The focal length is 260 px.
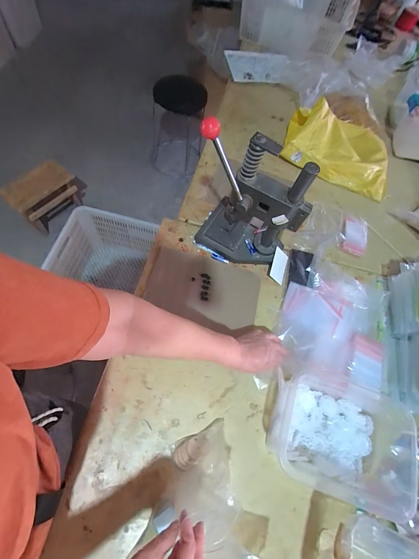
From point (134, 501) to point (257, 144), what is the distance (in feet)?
2.267

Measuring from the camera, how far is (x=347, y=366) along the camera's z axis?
53.9 cm

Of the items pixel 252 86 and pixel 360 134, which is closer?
pixel 360 134

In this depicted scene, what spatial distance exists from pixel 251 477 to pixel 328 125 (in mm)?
1008

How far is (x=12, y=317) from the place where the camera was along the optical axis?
20.1cm

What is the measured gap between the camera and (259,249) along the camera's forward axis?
2.281 feet

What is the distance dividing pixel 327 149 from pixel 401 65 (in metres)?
0.993

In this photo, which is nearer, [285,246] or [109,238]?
[285,246]

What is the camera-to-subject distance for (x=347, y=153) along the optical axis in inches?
33.43

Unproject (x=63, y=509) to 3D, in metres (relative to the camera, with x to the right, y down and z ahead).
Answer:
(-0.256, 0.403, 0.451)

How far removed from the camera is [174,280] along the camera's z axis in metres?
0.647

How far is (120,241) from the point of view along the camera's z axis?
1.407 meters

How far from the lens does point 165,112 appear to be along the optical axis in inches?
73.69

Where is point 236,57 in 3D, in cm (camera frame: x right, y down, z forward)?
(12.2, -99.4, 115.2)

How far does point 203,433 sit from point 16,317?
45.1 centimetres

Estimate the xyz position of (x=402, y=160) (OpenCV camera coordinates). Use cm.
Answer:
(77.9, -48.0, 103.8)

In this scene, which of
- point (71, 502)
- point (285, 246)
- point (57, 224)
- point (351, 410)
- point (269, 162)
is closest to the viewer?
point (71, 502)

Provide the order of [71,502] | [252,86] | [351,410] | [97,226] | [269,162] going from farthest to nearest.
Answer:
[97,226], [252,86], [269,162], [351,410], [71,502]

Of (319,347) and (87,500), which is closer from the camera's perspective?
(87,500)

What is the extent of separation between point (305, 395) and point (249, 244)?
0.387 meters

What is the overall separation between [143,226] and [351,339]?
1015mm

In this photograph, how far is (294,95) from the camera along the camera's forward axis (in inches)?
42.41

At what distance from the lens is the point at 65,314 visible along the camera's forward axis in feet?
0.788
